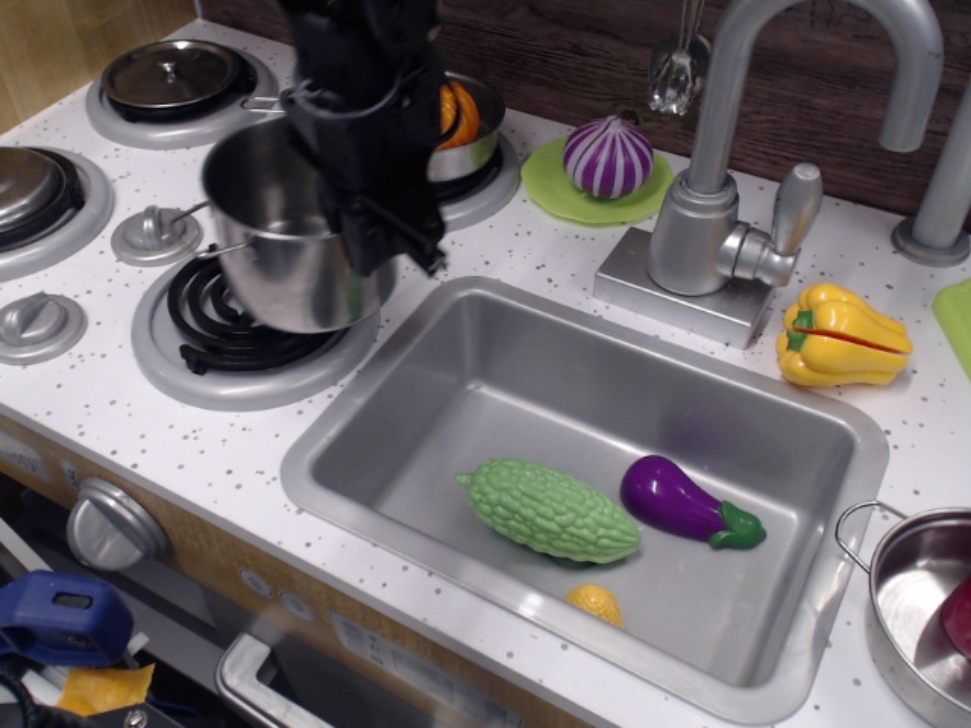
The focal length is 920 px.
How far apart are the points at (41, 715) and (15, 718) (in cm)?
0.7
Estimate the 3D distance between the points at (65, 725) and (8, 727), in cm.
1.6
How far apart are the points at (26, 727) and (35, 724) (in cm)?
0.2
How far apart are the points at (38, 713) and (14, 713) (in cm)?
0.7
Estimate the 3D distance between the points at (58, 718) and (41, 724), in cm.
0.5
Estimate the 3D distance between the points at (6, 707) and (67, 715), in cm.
1.8
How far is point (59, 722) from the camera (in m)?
0.262
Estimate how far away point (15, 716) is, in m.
0.263
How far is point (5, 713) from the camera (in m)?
0.264
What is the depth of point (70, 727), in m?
0.261
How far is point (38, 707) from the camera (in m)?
0.265
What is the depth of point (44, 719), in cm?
26.3
